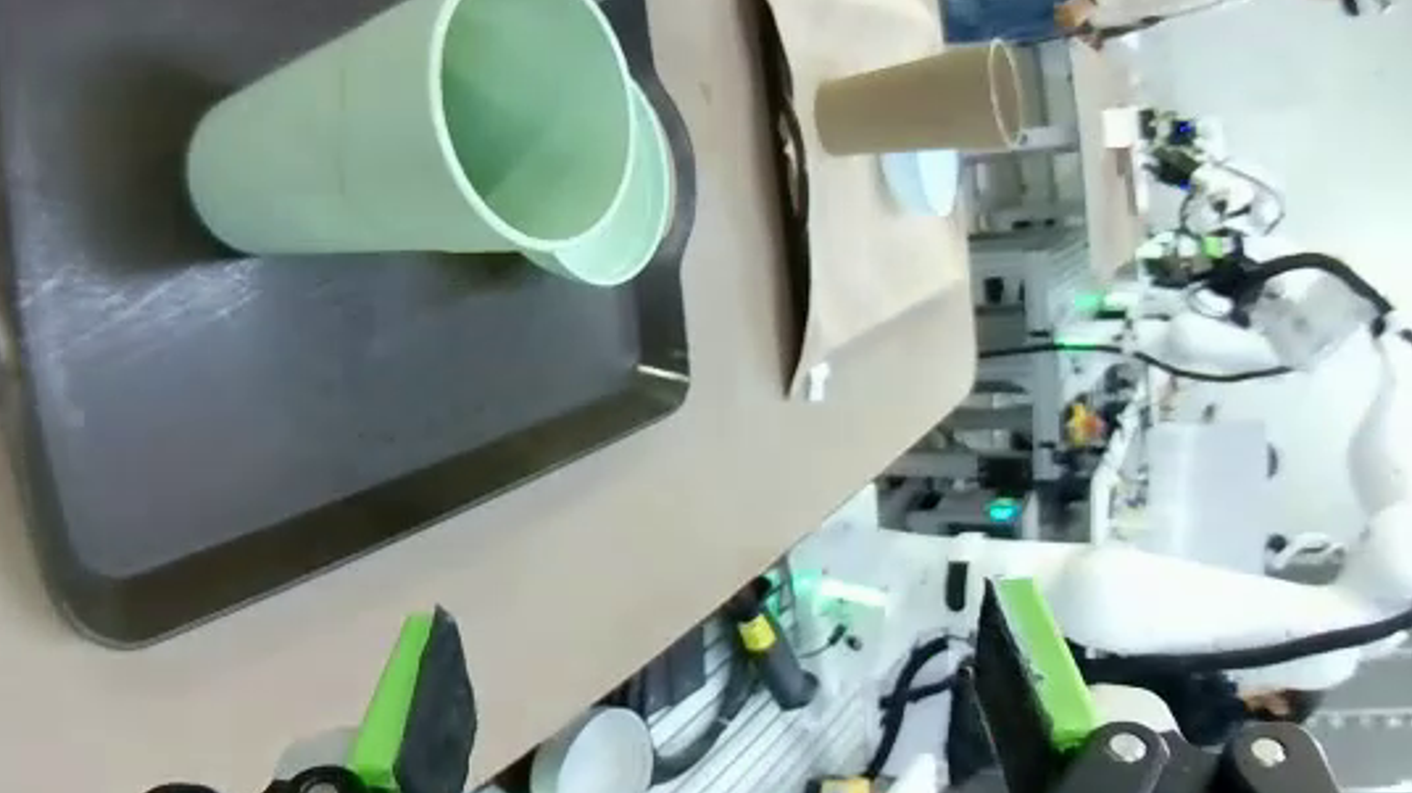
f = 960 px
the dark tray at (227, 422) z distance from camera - 35.2 cm.
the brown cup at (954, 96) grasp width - 7.0 cm.
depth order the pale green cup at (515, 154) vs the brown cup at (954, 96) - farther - The brown cup.
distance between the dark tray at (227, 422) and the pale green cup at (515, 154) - 15.8 cm.
